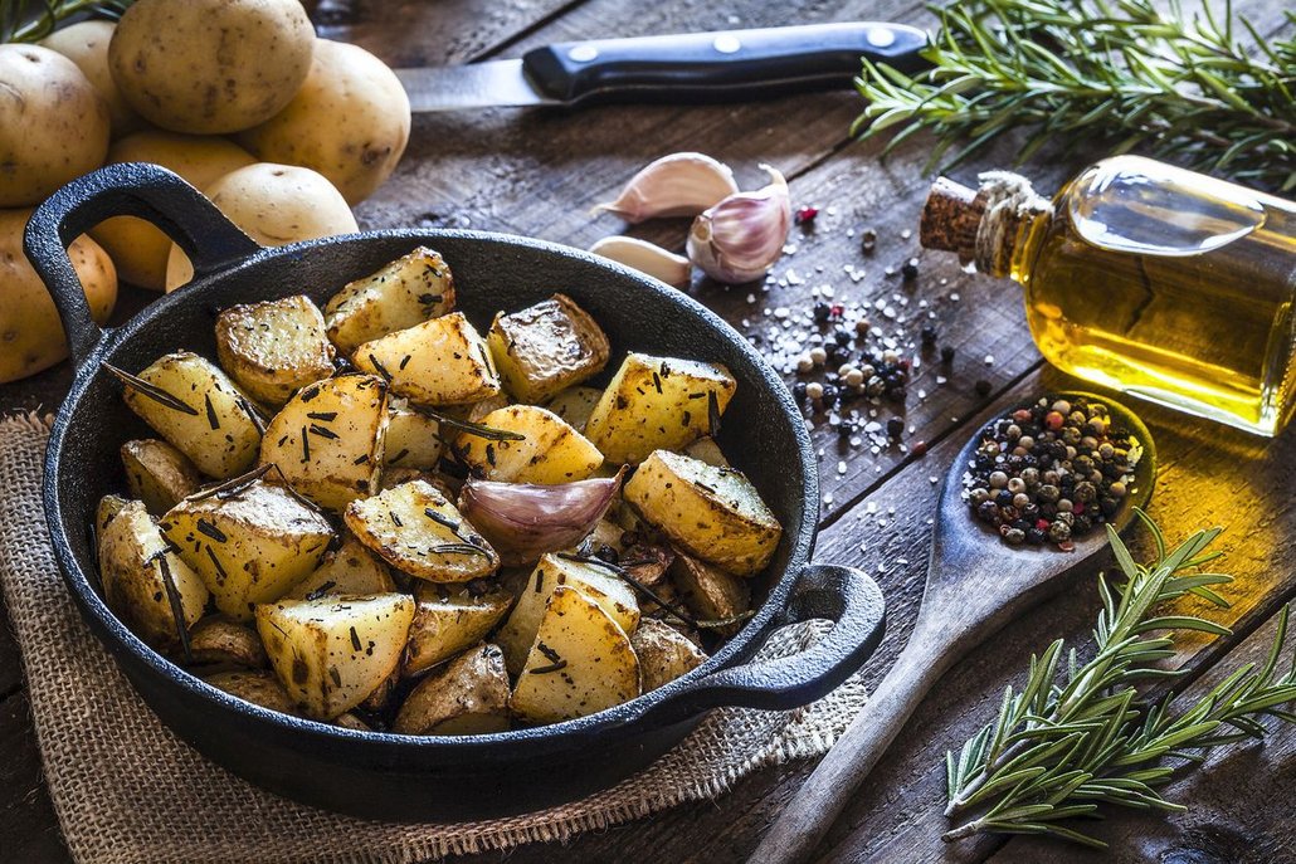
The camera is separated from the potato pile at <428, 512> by 474 mm.
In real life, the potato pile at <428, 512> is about 157 mm long.
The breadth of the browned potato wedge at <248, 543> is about 36 mm.
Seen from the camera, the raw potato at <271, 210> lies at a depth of 567 mm.
